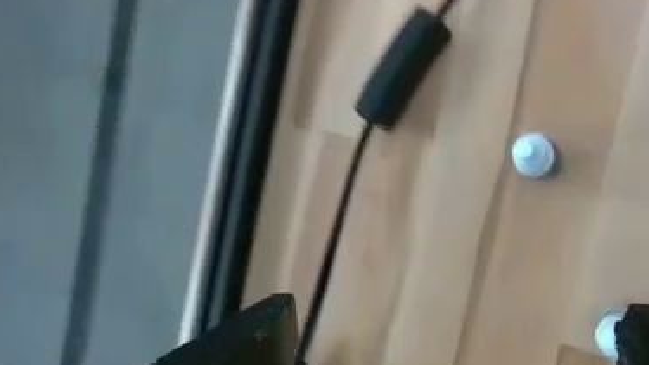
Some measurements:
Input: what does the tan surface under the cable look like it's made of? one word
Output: Wood
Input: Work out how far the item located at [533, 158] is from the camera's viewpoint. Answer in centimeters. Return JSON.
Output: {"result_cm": 24.9}
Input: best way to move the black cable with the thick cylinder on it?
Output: Grip it by the thick black cylinder and lift gently so the thin cable isn't yanked.
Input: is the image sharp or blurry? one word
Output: Blurry
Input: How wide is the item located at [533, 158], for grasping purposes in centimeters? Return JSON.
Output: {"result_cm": 2.2}
